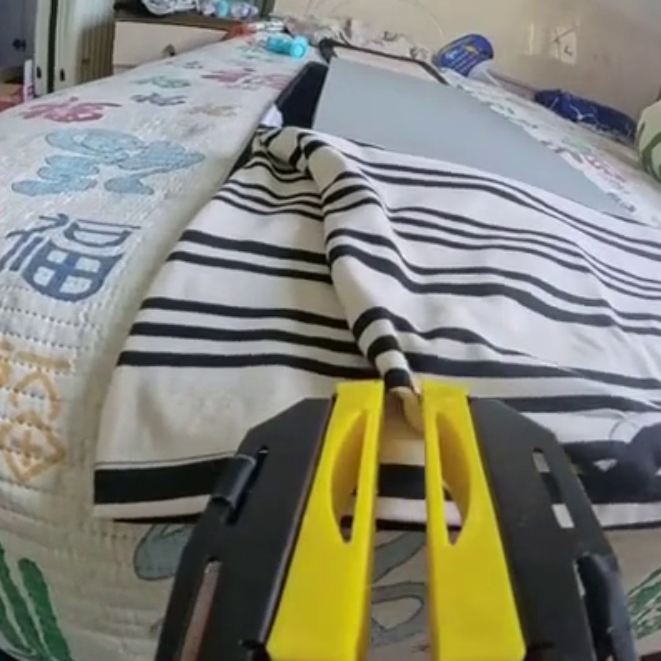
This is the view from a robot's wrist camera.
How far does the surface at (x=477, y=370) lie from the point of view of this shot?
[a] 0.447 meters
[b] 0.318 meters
b
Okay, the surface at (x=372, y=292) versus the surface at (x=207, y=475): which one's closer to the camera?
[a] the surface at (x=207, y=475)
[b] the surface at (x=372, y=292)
a
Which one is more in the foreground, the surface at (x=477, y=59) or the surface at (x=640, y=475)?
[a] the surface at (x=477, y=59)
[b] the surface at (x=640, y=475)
b
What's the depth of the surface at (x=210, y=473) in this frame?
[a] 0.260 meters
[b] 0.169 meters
a
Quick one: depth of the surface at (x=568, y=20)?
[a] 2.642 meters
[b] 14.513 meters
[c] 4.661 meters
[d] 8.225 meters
a
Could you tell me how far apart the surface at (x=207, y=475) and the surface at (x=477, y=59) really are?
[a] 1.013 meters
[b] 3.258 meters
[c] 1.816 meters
b
